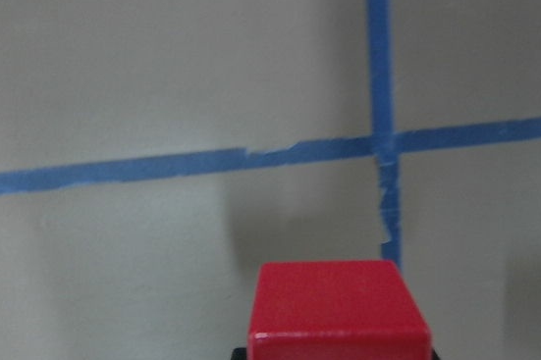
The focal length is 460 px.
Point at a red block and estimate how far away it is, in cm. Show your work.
Location: (340, 336)
Edge pixels: (248, 351), (431, 351)
Span in pixels = 431 - 248 = 183 px
Actual span ≈ 5.1 cm
Depth = focal length × actual span / span in pixels = 460 × 5.1 / 183 = 12.8 cm
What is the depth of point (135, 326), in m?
0.224
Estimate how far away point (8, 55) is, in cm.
18.9
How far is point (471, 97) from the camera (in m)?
0.209
